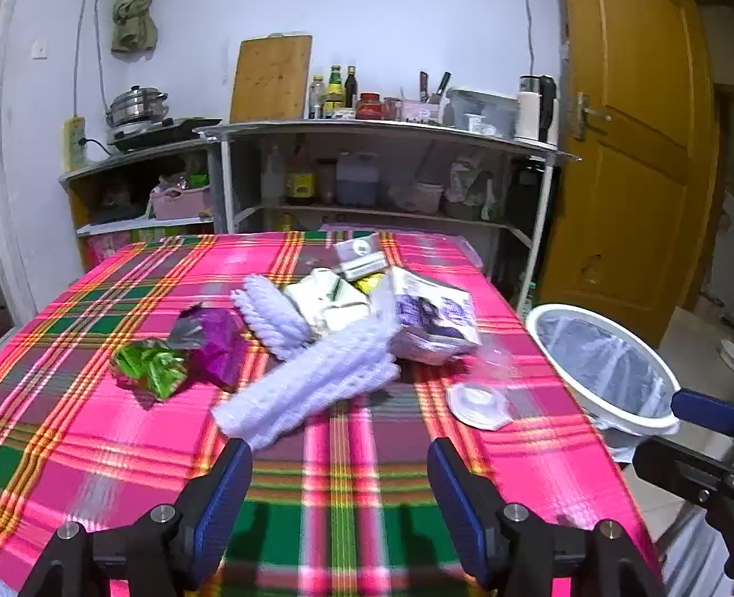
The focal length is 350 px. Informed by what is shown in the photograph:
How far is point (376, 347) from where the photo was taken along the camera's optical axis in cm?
20.8

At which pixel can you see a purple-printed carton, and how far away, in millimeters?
(431, 319), 234 millimeters

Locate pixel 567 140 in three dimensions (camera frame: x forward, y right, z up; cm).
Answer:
(99.6, 71.3, 58.6)

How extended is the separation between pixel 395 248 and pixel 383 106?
0.990 meters

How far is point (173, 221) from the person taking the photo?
1.037m

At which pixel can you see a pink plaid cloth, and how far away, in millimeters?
[63, 409], 180 millimeters

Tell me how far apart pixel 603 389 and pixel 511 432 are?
36.6 centimetres

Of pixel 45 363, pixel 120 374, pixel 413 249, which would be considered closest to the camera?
pixel 120 374

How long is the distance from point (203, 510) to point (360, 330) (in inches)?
6.12

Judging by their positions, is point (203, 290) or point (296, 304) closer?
point (296, 304)

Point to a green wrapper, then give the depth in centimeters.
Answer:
(152, 369), 20.3 centimeters

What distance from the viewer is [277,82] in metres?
1.192

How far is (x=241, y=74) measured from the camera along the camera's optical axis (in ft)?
3.863

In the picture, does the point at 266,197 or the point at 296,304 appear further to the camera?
the point at 266,197

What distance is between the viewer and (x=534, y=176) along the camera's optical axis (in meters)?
1.275

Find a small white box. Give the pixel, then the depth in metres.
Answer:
(359,256), 0.327 metres

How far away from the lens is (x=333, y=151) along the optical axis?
1.289 m

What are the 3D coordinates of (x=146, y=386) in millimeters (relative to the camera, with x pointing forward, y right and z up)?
(193, -148, -54)

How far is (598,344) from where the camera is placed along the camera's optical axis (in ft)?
1.452

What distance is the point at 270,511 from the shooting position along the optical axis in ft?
0.474

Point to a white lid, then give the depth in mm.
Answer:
[475, 403], 224 mm

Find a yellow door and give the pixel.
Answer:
(628, 155)

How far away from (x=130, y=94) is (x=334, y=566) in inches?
67.61
